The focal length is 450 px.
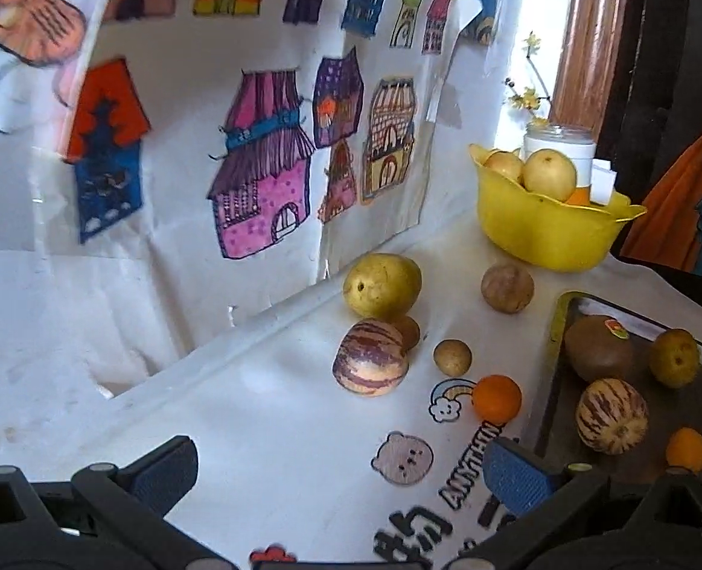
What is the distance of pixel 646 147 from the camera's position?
686mm

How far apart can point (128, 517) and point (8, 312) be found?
14.5 cm

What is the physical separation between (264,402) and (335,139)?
0.589 ft

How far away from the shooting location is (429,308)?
0.39 meters

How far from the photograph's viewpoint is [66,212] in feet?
0.54

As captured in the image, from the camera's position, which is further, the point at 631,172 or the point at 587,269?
the point at 631,172

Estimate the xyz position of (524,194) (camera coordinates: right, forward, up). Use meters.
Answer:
(0.173, 0.421, 0.094)

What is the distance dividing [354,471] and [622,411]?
0.563ft

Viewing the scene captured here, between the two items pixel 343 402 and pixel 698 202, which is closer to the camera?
pixel 343 402

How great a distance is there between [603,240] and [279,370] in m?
0.37

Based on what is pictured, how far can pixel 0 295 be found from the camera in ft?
0.49

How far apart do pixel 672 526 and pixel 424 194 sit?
1.443 ft

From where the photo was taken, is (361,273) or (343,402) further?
(361,273)

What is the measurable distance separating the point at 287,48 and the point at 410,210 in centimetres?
24.9

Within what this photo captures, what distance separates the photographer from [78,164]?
0.529 ft

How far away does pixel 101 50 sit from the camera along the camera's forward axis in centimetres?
14.1

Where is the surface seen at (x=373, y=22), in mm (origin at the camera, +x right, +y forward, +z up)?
(17, 281, 190)

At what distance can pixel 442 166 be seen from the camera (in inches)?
19.09

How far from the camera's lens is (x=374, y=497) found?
8.68 inches

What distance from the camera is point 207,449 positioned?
23.1 cm

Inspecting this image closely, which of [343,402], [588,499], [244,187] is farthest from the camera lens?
[343,402]

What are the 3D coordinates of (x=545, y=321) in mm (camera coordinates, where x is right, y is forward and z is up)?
(184, 394, -31)

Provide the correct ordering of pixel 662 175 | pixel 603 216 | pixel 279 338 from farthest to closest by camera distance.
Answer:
1. pixel 662 175
2. pixel 603 216
3. pixel 279 338
